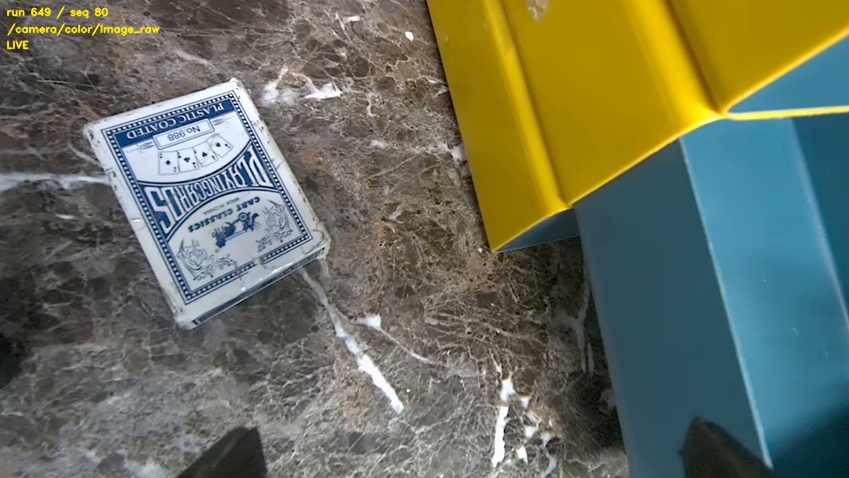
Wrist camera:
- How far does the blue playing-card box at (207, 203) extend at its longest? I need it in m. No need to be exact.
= 0.09
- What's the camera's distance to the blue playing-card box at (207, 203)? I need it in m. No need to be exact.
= 0.19
